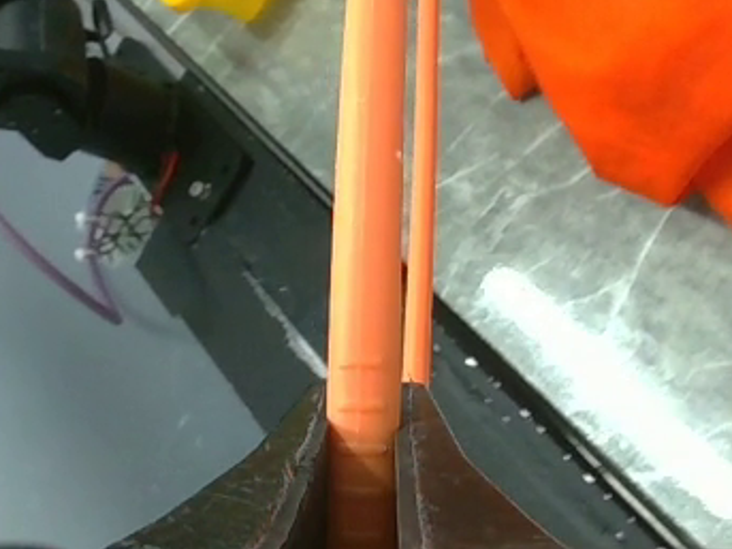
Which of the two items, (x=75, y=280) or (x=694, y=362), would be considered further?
(x=75, y=280)

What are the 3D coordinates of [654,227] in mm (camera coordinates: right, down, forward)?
(124, -20, 355)

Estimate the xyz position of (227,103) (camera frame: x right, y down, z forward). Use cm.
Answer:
(-9.3, -11.4, 56.9)

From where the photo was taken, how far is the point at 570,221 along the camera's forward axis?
1.254 feet

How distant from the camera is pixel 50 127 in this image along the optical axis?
50.8 centimetres

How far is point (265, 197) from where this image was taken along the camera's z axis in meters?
0.520

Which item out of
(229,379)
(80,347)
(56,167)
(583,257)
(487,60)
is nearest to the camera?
(583,257)

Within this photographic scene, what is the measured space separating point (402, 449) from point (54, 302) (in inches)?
23.57

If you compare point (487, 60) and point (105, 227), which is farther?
point (105, 227)

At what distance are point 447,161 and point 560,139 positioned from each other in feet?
0.209

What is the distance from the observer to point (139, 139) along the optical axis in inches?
22.05

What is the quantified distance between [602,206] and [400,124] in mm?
260

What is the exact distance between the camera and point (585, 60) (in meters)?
0.308

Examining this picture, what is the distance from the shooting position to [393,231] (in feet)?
0.416

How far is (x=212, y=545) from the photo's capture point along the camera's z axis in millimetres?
76

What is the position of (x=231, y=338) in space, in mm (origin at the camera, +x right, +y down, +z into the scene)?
(-81, 39, 513)

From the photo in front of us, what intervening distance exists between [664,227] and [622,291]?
0.033 m

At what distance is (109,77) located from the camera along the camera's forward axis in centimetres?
53.9

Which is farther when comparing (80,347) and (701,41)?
(80,347)

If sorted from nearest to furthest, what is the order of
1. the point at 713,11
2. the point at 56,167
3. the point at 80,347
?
the point at 713,11
the point at 80,347
the point at 56,167

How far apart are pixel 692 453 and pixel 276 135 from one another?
0.319m

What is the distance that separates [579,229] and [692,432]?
0.103 meters

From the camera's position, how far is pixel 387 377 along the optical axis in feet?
0.392
